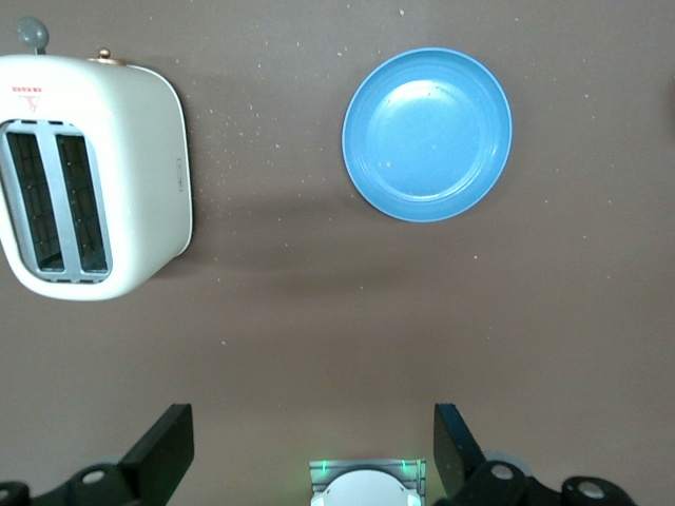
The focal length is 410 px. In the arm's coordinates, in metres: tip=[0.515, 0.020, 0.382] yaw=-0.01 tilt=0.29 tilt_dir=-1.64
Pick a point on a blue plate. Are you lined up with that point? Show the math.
Blue plate: at (427, 131)
Spot straight below the gripper: (337, 194)
Gap right in the image ≈ 0.111 m
Gap up in the image ≈ 0.076 m
Image right, in the arm's axes = (cos(yaw), sin(yaw)) = (cos(-0.01), sin(-0.01)) = (1.000, -0.010)
Image up, in the arm's axes = (-sin(yaw), cos(yaw)) = (0.010, 1.000)
Move = gap right × image right + gap up × image up = 0.111 × (1.000, -0.010) + 0.076 × (0.010, 1.000) = (0.112, 0.075) m
New position = tip + move = (0.515, 0.020) + (0.112, 0.075) = (0.627, 0.095) m
Length of the move = √(0.112² + 0.075²) = 0.135 m
Lined up (within 0.02 m)? 0.135 ≥ 0.02, so no
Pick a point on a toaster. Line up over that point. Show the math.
Toaster: at (97, 200)
Spot straight below the gripper: (337, 194)
Gap right in the image ≈ -0.211 m
Gap up in the image ≈ 0.035 m
Image right, in the arm's axes = (cos(yaw), sin(yaw)) = (cos(-0.01), sin(-0.01)) = (1.000, -0.010)
Image up, in the arm's axes = (-sin(yaw), cos(yaw)) = (0.010, 1.000)
Move = gap right × image right + gap up × image up = -0.211 × (1.000, -0.010) + 0.035 × (0.010, 1.000) = (-0.211, 0.037) m
New position = tip + move = (0.515, 0.020) + (-0.211, 0.037) = (0.304, 0.057) m
Length of the move = √((-0.211)² + 0.037²) = 0.214 m
Lined up to begin with (within 0.02 m)? 0.214 ≥ 0.02, so no
